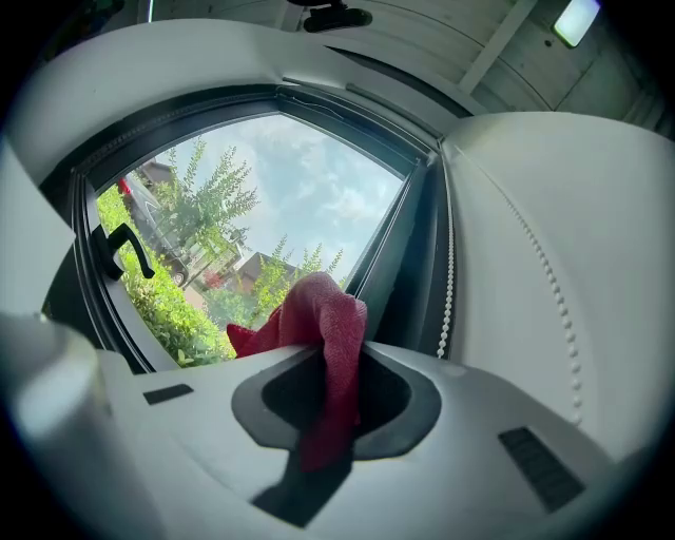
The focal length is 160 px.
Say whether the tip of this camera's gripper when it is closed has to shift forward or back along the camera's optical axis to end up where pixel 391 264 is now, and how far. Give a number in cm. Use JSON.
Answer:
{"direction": "forward", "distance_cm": 6.8}

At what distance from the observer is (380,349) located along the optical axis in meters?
0.08

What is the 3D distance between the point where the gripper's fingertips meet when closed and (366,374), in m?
0.04

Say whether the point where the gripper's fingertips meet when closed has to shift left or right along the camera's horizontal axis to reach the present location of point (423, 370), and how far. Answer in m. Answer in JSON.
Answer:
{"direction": "right", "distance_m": 0.044}

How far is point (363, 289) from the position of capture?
0.496 feet

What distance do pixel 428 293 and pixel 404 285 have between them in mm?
29

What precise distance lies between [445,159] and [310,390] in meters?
0.68

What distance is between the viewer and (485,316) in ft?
0.28

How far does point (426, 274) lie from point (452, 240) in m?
0.06

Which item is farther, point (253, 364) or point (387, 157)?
point (387, 157)

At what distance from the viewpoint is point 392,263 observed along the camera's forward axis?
6.91 inches

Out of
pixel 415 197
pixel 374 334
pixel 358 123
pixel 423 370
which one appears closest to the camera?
pixel 423 370

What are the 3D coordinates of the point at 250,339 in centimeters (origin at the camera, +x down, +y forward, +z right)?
(5.8, 10.9, -7.1)

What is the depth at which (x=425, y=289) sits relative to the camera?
0.14 metres

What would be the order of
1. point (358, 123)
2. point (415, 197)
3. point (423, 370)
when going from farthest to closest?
point (358, 123) → point (415, 197) → point (423, 370)

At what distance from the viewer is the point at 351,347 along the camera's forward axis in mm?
84

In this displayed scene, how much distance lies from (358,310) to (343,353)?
2.8cm

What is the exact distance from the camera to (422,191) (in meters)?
0.31

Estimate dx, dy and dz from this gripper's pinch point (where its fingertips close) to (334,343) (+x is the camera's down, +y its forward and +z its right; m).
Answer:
(-0.009, -0.022, 0.003)

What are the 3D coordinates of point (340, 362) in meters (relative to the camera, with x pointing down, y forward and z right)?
(0.053, 0.080, -0.001)

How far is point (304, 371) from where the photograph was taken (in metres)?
0.07

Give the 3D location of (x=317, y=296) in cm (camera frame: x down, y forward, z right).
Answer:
(2.0, 10.1, -1.5)

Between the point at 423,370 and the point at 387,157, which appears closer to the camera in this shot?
the point at 423,370

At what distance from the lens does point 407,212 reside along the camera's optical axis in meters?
0.24

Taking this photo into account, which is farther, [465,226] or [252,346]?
[465,226]

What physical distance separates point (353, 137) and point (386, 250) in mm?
550

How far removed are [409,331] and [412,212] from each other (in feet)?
0.67
